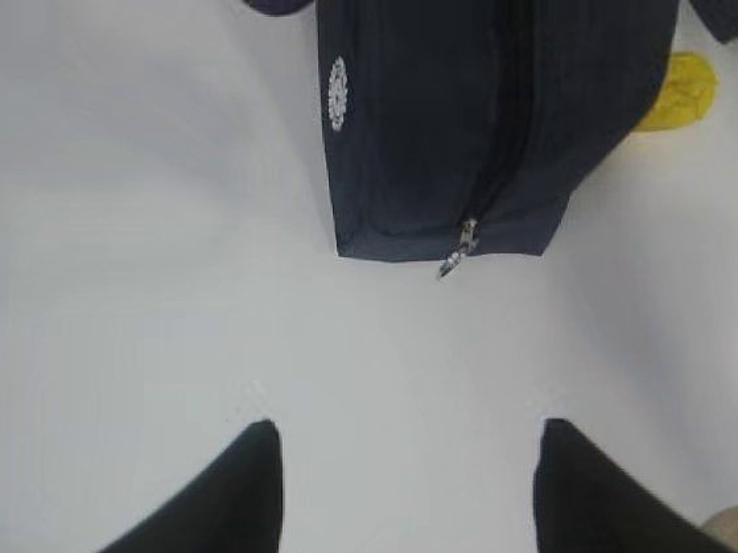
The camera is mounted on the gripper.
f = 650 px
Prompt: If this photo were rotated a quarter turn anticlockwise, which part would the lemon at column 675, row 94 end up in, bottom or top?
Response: top

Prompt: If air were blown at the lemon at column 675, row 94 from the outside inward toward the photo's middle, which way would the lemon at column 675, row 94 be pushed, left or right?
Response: left

